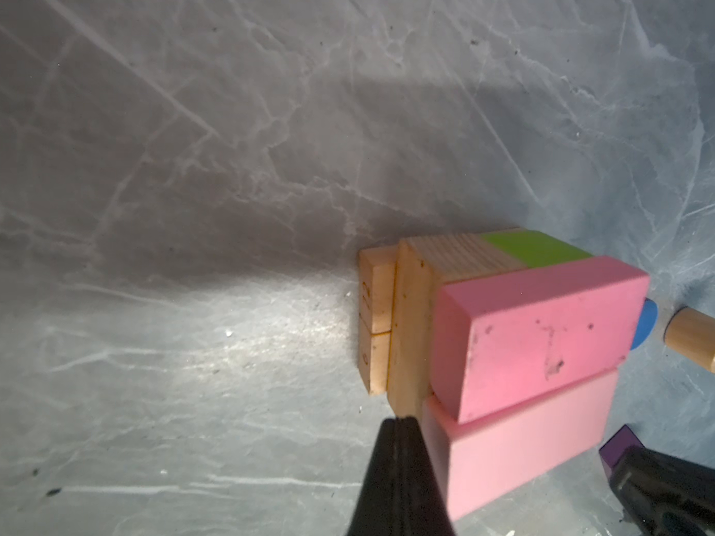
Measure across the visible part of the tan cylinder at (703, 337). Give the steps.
Physical span ≈ 2.9 cm
Edges: (692, 361), (713, 318)
Apparent span = √((713 - 692)² + (361 - 318)²) = 48 px
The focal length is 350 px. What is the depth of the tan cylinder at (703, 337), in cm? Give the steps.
Distance from the camera = focal length · physical span / apparent span = 350 · 2.9 / 48 = 21.1 cm
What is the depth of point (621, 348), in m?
0.102
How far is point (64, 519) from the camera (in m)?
0.112
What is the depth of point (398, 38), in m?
0.107
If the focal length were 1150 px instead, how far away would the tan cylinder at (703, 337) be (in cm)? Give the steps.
Distance from the camera = focal length · physical span / apparent span = 1150 · 2.9 / 48 = 69.5 cm
